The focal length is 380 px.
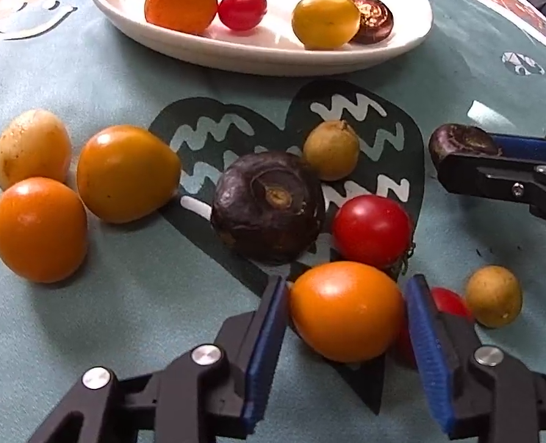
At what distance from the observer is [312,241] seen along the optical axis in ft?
0.471

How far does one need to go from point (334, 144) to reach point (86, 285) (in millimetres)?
118

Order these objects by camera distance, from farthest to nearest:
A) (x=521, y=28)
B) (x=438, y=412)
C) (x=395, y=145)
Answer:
(x=521, y=28)
(x=395, y=145)
(x=438, y=412)

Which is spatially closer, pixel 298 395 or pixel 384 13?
pixel 298 395

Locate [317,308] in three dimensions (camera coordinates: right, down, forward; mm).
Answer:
(13, 27, 115)

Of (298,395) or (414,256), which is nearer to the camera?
(298,395)

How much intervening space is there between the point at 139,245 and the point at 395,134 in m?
0.142

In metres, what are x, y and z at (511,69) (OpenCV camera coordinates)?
(0.203, -0.131, 0.256)

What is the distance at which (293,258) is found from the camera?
145 millimetres

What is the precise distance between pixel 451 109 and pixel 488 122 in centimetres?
3.0

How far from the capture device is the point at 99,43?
0.198m

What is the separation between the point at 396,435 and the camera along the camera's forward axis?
0.115 metres

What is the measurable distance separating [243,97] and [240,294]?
10.5 centimetres

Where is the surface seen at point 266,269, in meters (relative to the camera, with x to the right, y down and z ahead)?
(-0.003, 0.019, 0.147)

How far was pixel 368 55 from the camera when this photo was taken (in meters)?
0.174

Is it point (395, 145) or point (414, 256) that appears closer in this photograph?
point (414, 256)

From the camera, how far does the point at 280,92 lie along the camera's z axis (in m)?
0.195

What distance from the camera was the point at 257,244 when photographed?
13.4 cm

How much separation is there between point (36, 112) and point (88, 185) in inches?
1.88

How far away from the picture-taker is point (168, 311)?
0.132 metres

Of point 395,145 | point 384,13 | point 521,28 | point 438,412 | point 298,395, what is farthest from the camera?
point 521,28

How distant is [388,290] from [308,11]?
160 mm

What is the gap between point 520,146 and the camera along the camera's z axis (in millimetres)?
157
